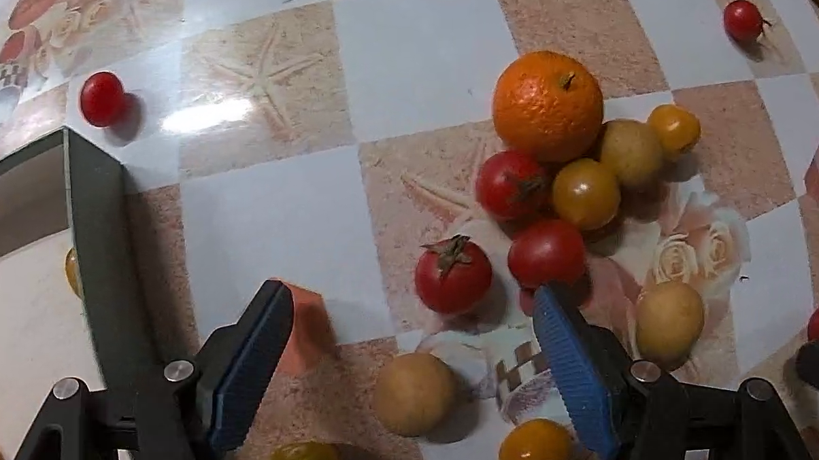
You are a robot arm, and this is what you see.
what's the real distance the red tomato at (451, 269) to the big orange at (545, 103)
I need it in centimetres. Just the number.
5.5
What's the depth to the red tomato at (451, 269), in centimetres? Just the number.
11.0
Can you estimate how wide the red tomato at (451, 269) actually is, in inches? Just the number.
0.8
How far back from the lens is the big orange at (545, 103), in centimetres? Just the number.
11.7
